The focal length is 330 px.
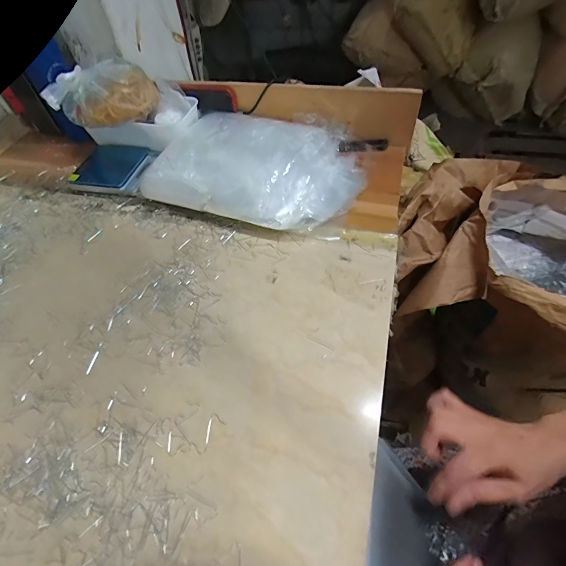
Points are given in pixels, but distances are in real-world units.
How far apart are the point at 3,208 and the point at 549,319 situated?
822 millimetres

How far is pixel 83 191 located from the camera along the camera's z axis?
0.53 meters

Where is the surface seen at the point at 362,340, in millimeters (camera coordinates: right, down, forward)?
(85, 62, 357)

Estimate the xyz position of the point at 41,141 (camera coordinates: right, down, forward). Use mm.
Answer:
(-457, -268, 632)

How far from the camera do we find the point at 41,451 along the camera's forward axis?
313mm

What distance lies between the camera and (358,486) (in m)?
0.28

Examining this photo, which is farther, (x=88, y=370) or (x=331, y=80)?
(x=331, y=80)

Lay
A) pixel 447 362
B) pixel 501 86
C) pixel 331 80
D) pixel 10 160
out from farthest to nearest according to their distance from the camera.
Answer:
1. pixel 331 80
2. pixel 501 86
3. pixel 447 362
4. pixel 10 160

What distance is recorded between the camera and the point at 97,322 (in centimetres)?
39.1

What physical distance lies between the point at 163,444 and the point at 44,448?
0.11 metres

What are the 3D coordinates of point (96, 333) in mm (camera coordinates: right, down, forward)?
(-214, 58, 385)

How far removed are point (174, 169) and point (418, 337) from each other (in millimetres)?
608

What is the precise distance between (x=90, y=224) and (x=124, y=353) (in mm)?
230

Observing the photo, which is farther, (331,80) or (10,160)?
(331,80)

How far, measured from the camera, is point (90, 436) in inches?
12.52

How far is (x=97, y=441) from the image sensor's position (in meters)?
0.32

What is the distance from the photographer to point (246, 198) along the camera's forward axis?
0.44 m

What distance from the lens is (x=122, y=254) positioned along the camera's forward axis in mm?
451

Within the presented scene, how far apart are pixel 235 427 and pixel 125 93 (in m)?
0.49

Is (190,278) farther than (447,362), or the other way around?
(447,362)

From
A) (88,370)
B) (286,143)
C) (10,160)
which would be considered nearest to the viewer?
(88,370)

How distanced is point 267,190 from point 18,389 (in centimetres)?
35.8

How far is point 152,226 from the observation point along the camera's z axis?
47.8 cm
